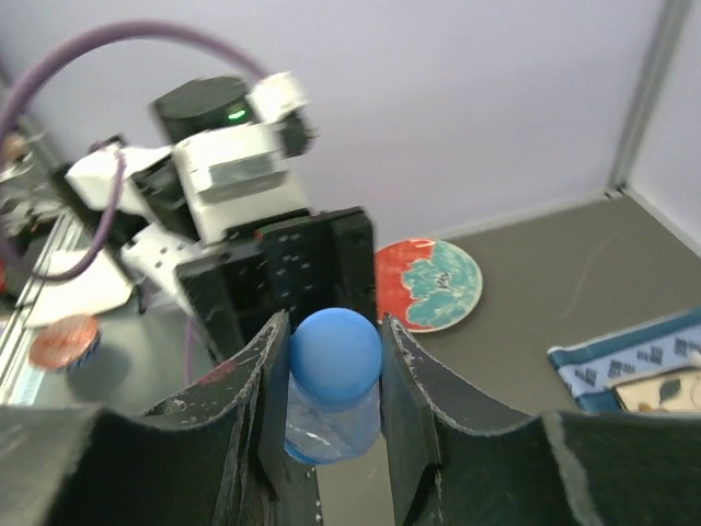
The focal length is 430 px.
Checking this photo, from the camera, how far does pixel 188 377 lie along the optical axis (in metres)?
0.725

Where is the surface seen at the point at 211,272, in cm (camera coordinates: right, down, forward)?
(-6.8, 0.3, 21.1)

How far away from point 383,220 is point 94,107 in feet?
1.754

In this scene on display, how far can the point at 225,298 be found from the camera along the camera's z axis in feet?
0.716

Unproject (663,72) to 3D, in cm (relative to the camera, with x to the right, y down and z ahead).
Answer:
(54.9, -34.0, 74.5)

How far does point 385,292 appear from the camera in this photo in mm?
768

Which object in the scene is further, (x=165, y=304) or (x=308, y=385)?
(x=165, y=304)

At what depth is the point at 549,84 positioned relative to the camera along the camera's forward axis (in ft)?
2.446

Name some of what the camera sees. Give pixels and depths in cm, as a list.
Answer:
- blue cap [336,349]: 13.9 cm

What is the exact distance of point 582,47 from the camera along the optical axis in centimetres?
71.0

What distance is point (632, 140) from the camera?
83.8 centimetres

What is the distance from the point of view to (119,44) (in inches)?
23.07

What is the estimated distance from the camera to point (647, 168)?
84.1 cm

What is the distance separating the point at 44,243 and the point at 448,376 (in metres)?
1.377

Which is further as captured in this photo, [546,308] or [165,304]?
[165,304]

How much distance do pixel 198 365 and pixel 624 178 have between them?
92.7 centimetres

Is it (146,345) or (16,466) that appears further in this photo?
(146,345)

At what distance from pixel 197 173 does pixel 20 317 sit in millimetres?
941
